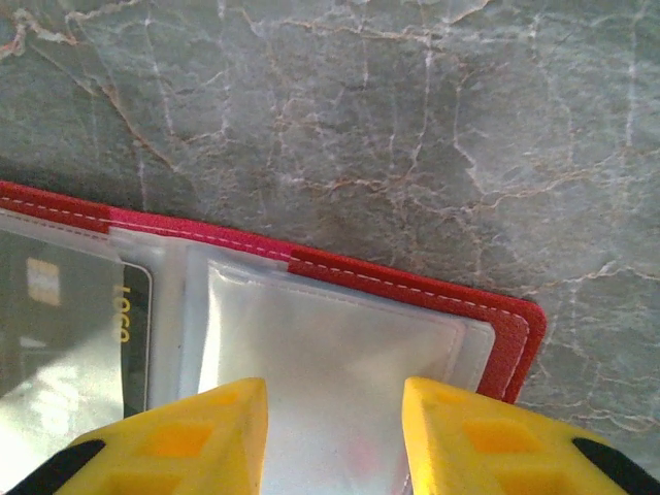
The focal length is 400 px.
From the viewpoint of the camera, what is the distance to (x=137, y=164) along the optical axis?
0.093m

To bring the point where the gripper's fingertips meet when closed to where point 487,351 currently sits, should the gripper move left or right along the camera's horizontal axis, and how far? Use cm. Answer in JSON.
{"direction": "right", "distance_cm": 3.5}

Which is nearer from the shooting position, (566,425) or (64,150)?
(566,425)

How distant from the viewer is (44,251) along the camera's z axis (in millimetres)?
98

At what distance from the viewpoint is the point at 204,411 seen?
2.90 inches

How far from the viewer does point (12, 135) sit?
9.6 cm

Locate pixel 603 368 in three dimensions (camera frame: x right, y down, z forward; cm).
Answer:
(6.1, 2.8, 9.1)

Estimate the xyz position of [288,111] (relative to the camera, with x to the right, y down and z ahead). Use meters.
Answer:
(-0.010, -0.028, 0.084)

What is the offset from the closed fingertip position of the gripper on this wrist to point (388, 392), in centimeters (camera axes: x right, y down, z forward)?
(1.3, 0.1, 0.4)

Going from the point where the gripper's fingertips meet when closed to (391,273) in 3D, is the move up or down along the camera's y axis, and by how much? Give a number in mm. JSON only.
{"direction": "up", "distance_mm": 29}

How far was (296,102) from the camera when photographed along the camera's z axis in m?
0.083

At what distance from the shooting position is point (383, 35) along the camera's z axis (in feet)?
0.252

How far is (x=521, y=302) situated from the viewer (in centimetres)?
8.9

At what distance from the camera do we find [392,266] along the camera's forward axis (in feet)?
0.299

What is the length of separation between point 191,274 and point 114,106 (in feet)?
0.136

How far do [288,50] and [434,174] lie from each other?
0.039 m

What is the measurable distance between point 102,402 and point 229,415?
5.5cm

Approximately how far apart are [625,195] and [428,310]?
46mm

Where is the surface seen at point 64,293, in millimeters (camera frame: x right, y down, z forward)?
(-67, 12, 100)

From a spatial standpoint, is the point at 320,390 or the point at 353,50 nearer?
the point at 353,50

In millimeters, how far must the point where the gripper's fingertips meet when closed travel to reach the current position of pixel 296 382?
11

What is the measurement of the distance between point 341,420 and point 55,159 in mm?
95

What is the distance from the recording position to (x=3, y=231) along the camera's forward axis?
0.099 meters

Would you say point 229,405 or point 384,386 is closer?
point 229,405

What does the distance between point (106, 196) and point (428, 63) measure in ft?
0.261
